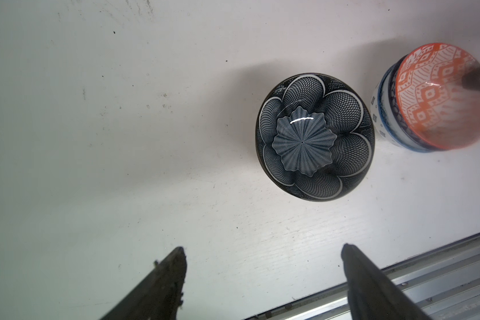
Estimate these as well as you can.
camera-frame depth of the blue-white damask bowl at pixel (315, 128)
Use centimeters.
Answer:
approx. 22.2 centimeters
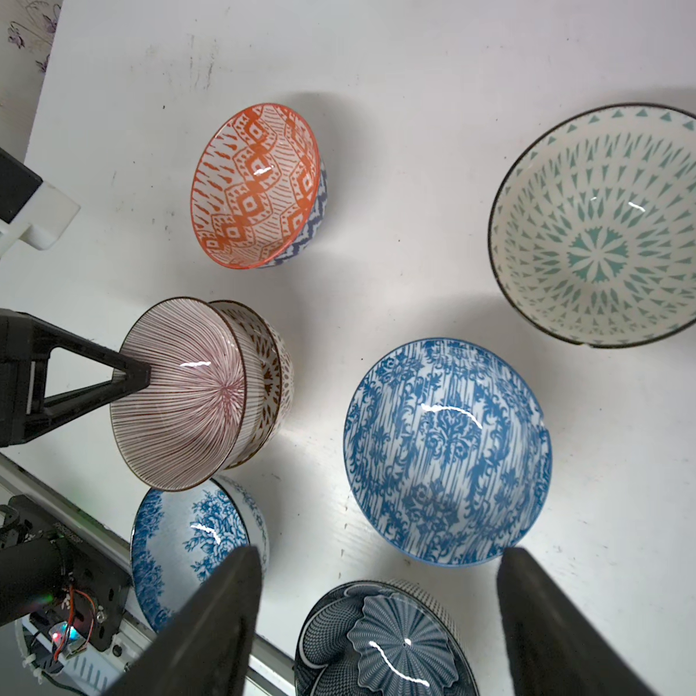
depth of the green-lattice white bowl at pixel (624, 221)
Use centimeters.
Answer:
approx. 23.6 centimeters
